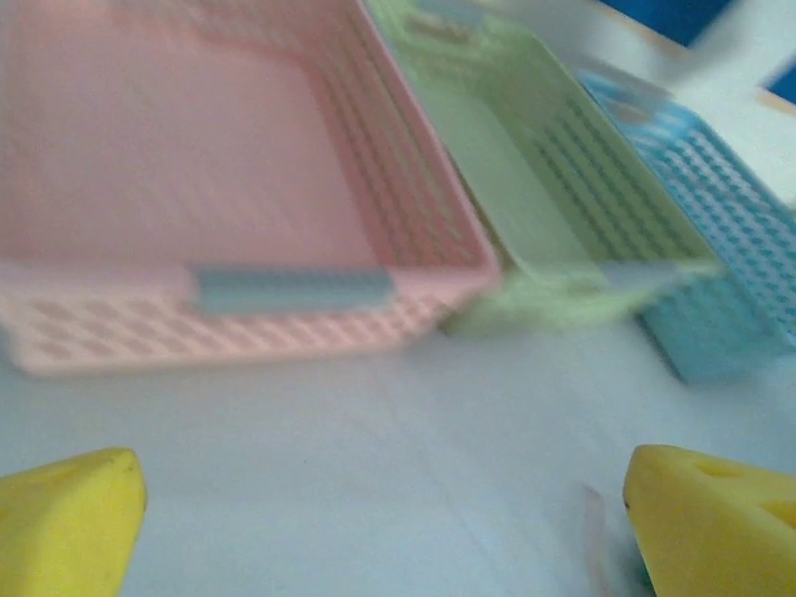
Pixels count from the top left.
gripper lateral delta to the blue basket at x=724, y=326 ... right: 25 cm
closest to end effector among the pink basket at x=178, y=124 and the green basket at x=587, y=229 ... the pink basket
remaining fingertip advance to the blue basket at x=724, y=326 ... 25 cm
